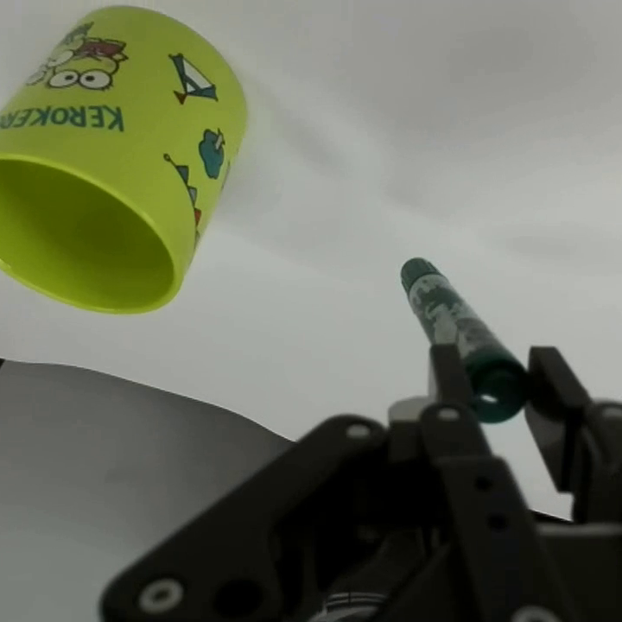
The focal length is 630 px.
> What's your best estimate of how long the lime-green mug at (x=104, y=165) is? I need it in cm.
12.5 centimetres.
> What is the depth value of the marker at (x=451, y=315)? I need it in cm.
20.0 centimetres.
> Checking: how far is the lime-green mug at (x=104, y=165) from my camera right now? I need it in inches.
8.3 inches.
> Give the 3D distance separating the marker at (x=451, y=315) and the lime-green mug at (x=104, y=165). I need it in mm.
125 millimetres.
